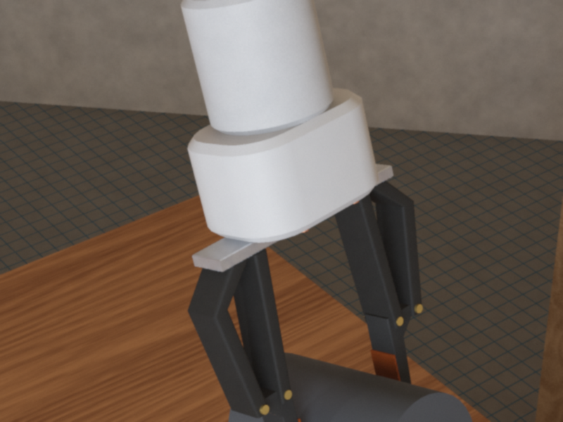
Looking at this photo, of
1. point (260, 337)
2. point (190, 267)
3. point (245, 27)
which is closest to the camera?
point (245, 27)

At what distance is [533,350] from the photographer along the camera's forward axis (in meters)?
2.58

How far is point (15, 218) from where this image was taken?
9.651ft

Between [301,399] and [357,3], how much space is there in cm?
241.8

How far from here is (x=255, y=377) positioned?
2.250 feet

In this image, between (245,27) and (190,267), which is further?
(190,267)

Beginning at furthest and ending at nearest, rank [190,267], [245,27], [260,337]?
[190,267], [260,337], [245,27]

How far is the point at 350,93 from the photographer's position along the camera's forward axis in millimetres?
674

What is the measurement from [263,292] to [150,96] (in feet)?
8.67

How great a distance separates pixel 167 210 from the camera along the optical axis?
1568mm

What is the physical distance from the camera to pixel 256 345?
0.68m

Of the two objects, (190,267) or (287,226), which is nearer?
(287,226)

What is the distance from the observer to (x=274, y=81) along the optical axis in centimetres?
63.4

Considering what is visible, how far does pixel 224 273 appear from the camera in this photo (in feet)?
2.13

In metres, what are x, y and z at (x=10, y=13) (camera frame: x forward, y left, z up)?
(3.206, 0.599, 0.438)

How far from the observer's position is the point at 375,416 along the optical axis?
678 mm

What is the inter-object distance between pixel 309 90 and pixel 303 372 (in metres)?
0.16

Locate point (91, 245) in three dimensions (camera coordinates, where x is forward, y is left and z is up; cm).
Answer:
(151.4, 19.9, -3.6)

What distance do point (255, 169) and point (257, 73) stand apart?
4.2 cm

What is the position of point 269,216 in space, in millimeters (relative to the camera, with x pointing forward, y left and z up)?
(643, 5, -3)

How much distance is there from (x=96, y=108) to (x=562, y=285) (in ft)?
4.82

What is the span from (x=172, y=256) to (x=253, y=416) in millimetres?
835
